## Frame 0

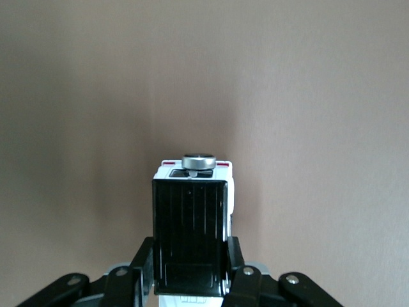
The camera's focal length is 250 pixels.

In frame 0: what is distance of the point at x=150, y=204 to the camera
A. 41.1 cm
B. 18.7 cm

B. 18.7 cm

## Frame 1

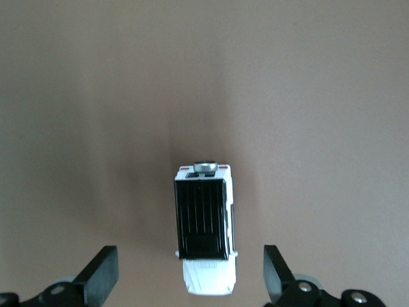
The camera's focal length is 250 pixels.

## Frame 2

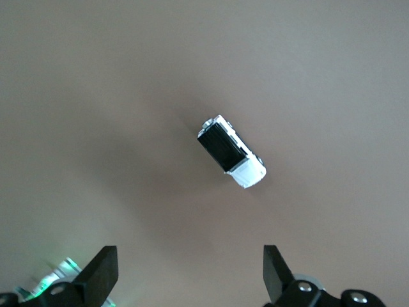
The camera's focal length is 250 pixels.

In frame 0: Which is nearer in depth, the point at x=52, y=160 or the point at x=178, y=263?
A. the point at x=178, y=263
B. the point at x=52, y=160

A. the point at x=178, y=263

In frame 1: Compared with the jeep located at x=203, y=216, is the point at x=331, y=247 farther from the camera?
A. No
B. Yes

B. Yes

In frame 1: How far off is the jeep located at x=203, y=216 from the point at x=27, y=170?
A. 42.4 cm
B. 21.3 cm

B. 21.3 cm

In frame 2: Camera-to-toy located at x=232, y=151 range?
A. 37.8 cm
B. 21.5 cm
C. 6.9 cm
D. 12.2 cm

A. 37.8 cm

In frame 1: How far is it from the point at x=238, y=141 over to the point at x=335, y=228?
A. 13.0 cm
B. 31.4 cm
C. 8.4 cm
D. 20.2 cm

A. 13.0 cm

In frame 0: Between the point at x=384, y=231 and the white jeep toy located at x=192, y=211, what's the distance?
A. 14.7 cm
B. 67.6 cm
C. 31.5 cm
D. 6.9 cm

A. 14.7 cm

